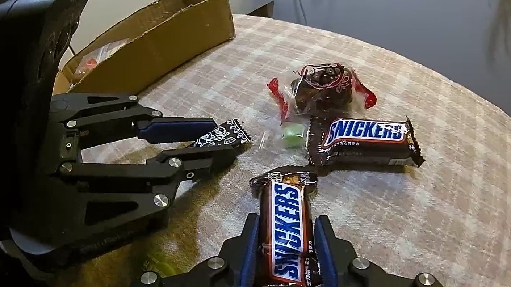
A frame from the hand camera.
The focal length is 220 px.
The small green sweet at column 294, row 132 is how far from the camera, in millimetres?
Along the camera's viewing axis, the small green sweet at column 294, row 132 is 149 mm out.
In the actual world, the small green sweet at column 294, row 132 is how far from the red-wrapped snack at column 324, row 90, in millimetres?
Taking depth into account, the small green sweet at column 294, row 132 and the red-wrapped snack at column 324, row 90 are 37 mm apart.
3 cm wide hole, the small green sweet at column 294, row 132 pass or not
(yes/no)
yes
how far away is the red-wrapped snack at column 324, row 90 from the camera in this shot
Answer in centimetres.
Seen from the camera, the red-wrapped snack at column 324, row 90 lies at a depth of 14.8 cm.
